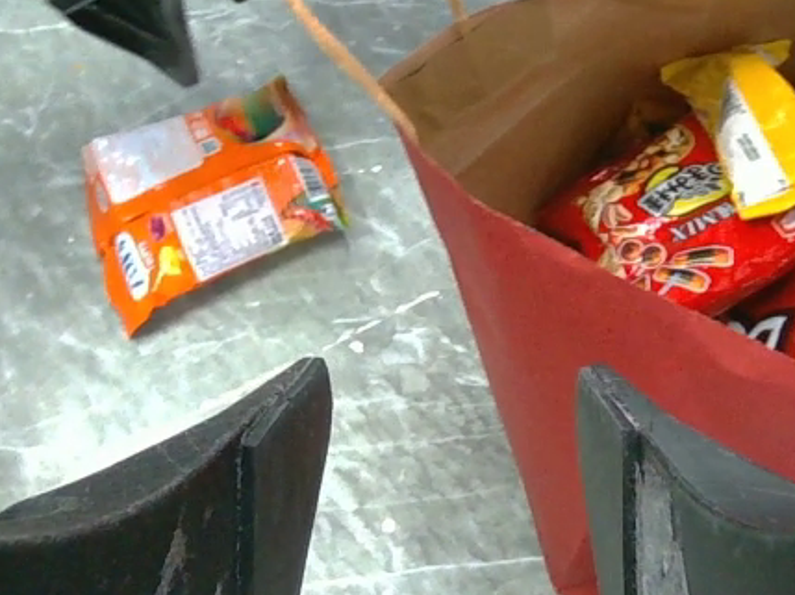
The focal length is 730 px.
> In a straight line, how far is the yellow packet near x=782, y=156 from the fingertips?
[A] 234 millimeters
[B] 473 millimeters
[A]
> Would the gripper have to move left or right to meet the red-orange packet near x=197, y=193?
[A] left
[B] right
[A]
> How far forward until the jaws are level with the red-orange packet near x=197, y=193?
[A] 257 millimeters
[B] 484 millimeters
[A]
